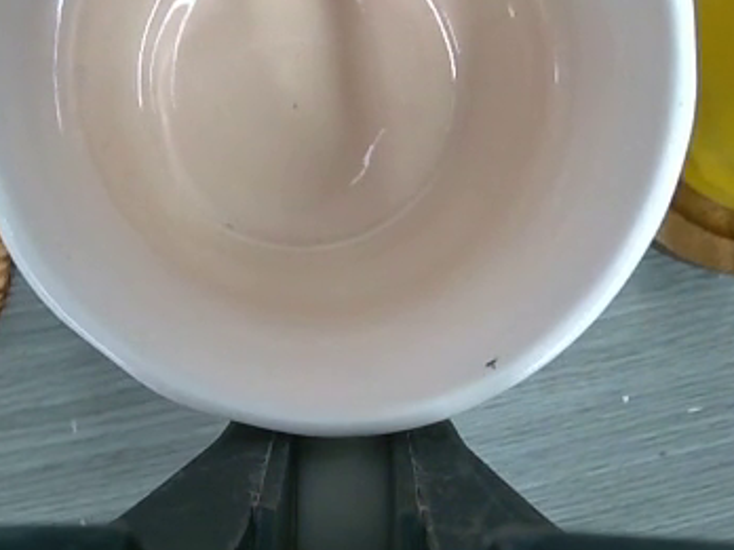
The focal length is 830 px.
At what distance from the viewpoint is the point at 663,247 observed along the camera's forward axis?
22.3 cm

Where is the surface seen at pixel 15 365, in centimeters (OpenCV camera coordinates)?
(-8.9, 2.3, 20.7)

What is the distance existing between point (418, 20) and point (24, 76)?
62 millimetres

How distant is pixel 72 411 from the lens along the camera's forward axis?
21.0cm

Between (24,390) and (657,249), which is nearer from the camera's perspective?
(24,390)

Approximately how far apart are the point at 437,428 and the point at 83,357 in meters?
0.127

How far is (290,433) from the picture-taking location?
0.347 ft

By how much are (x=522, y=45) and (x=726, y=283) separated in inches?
5.53

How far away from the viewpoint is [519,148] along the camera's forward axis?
4.88 inches

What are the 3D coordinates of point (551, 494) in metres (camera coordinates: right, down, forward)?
(0.052, 0.062, 0.233)

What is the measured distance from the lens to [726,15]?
6.39 inches

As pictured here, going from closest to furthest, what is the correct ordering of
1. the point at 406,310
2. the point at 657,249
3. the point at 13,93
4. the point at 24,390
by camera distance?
the point at 13,93
the point at 406,310
the point at 24,390
the point at 657,249

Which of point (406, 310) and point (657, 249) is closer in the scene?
point (406, 310)

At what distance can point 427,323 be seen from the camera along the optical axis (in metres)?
0.117

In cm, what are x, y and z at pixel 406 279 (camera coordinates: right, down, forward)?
(0.6, 0.1, 12.7)

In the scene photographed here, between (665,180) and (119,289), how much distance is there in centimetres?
6.8

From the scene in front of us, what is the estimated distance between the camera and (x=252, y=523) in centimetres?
8.0

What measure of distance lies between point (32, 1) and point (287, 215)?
0.050 metres

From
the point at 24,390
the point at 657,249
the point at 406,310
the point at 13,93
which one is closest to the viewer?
the point at 13,93

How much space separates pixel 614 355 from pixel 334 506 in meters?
0.146

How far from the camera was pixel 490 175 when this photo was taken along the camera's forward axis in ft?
0.417

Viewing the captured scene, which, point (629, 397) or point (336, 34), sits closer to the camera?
point (336, 34)

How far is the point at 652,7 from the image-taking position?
10.1 centimetres
